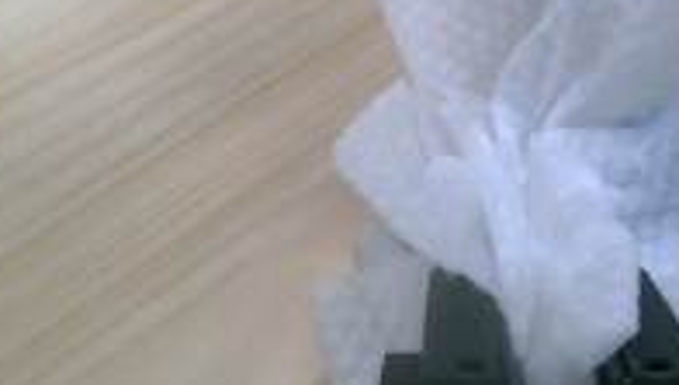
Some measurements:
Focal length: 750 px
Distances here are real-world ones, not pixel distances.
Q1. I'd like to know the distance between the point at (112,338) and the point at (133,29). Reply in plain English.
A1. Taking depth into account, the point at (112,338) and the point at (133,29) are 68 mm apart.

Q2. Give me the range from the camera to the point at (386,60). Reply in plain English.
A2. The picture puts the point at (386,60) at a depth of 165 mm.

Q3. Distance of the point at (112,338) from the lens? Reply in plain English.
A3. Looking through the camera, the point at (112,338) is about 128 mm away.

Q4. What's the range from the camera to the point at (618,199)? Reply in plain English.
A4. Relative to the camera, the point at (618,199) sits at a depth of 96 mm.

